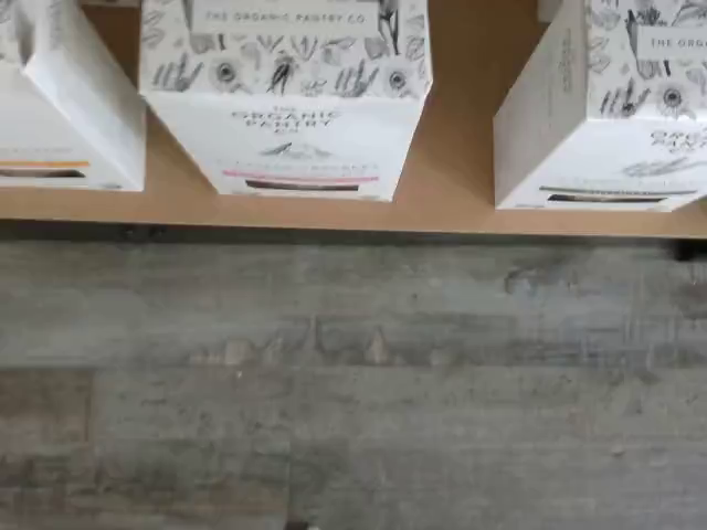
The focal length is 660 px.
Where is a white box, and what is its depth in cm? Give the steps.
Location: (291, 98)
Edge pixels: (147, 100), (424, 100)
Size in pixels = 424 − 147 = 277 px
Real size ≈ 11.8 cm
Distance = focal length × real size ÷ size in pixels = 660 × 11.8 ÷ 277 = 28.1 cm
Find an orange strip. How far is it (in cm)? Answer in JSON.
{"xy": [8, 162], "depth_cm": 38.8}
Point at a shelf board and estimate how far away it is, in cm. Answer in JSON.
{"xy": [484, 41], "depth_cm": 47.4}
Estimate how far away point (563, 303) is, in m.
0.52
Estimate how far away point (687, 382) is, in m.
0.52
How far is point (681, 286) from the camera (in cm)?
53.0
